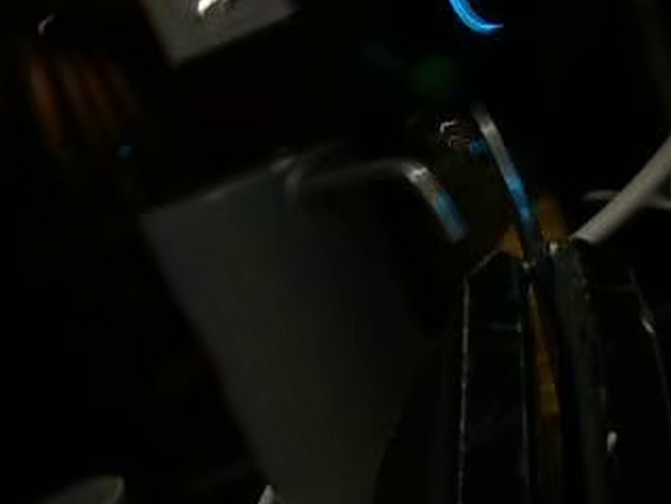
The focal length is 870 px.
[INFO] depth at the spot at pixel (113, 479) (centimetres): 58.2
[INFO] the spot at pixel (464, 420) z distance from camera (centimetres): 7.6
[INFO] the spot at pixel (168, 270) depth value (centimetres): 46.2
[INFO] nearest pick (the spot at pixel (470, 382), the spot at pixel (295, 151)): spot at pixel (470, 382)
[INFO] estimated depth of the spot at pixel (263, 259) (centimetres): 45.1
